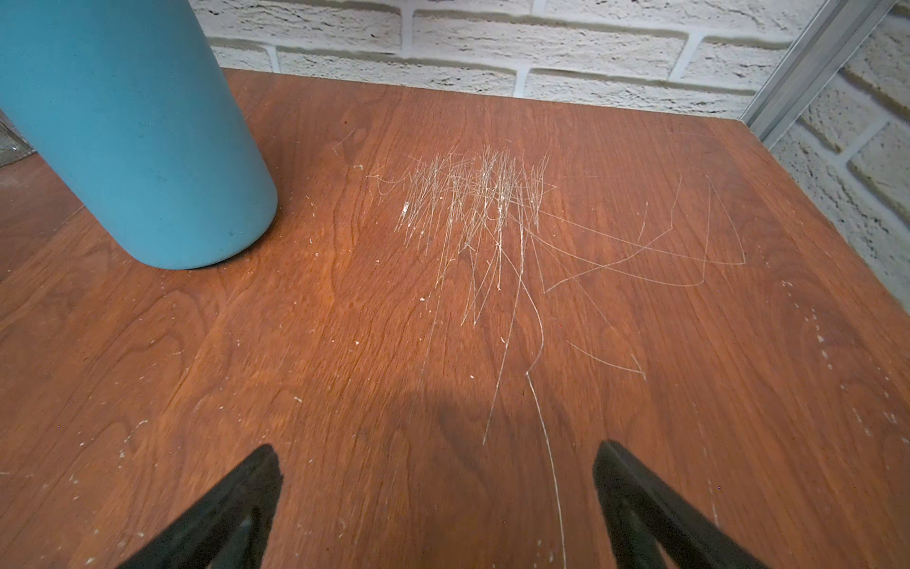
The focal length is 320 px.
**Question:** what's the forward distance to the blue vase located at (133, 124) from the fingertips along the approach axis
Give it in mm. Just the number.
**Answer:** 103

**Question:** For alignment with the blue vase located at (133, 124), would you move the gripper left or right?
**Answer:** left

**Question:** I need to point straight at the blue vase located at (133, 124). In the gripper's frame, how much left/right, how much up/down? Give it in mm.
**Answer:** left: 148 and up: 82

